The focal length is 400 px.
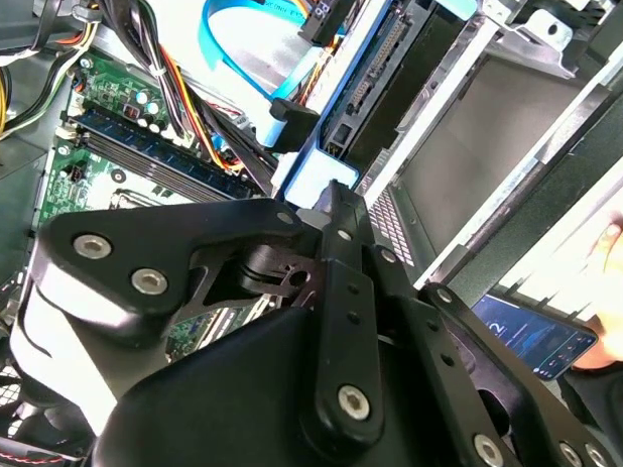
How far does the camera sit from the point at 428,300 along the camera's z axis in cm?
12.0

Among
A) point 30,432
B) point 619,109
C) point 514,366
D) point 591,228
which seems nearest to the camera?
point 514,366

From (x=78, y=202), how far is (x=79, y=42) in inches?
5.24

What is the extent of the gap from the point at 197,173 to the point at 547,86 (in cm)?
22.6

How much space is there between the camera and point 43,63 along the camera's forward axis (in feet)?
0.94

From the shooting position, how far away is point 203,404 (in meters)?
0.06

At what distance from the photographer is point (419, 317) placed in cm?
9.7

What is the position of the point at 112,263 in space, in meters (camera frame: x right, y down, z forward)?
(-0.036, 0.005, 0.072)

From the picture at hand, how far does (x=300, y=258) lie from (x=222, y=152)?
18.6 centimetres

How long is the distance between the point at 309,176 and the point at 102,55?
0.21 m

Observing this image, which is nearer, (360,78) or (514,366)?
(514,366)

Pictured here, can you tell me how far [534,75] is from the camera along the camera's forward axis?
0.20 metres

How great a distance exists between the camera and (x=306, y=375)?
7.0cm

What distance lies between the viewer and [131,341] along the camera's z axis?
7.1cm

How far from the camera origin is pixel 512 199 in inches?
6.19

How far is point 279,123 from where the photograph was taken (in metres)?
0.10

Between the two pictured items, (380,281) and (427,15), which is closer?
(380,281)

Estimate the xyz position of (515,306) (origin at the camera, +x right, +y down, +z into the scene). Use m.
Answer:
(0.201, 0.072, 0.391)

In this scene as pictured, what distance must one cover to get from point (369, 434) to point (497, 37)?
17.8 cm

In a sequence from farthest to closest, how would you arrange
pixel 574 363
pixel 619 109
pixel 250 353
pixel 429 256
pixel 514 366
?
pixel 574 363 > pixel 429 256 > pixel 619 109 > pixel 514 366 > pixel 250 353

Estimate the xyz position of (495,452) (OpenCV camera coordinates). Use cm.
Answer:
(3.2, 3.8, 6.8)

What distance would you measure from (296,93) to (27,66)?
205mm

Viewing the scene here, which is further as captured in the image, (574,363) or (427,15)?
(574,363)
